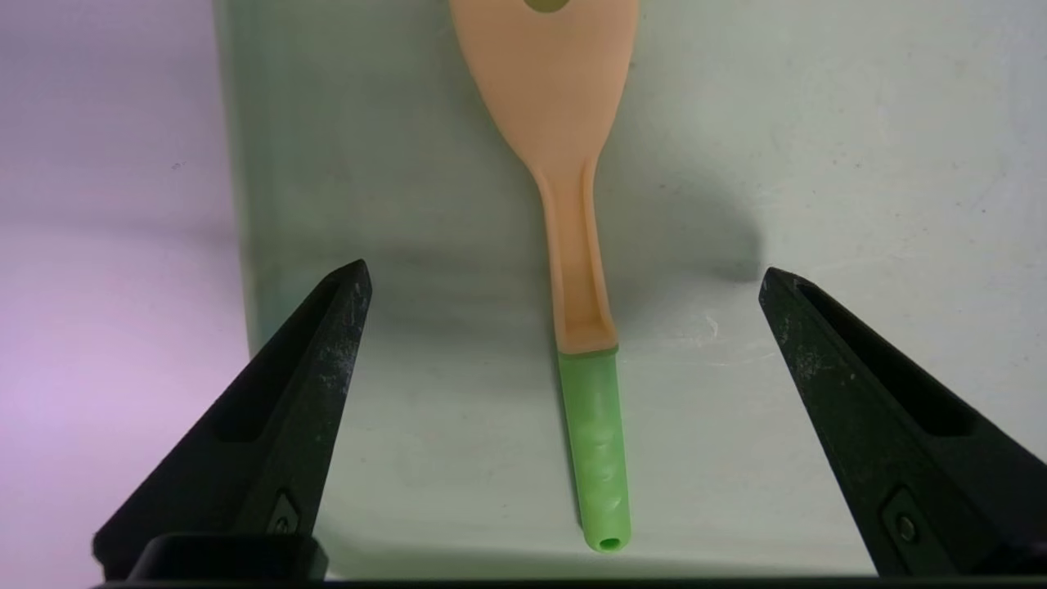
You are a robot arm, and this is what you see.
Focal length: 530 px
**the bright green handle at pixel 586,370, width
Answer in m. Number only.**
0.014

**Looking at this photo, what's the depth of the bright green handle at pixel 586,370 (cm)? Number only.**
13.1

